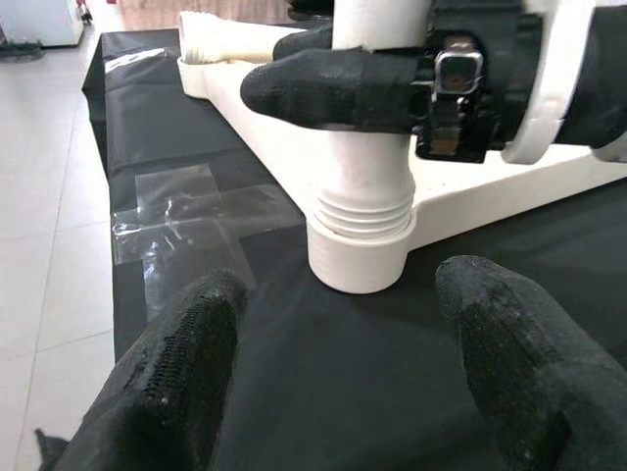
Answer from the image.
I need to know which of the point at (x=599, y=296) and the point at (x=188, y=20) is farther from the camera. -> The point at (x=188, y=20)
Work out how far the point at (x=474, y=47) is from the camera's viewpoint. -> 11.4 centimetres
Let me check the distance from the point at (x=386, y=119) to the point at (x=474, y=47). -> 3.4 centimetres
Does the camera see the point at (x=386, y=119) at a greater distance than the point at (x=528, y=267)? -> No
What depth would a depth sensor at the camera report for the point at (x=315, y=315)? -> 21.8 centimetres
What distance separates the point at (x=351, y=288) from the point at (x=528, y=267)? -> 12.0 centimetres
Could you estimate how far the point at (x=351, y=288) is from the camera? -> 22.5 centimetres
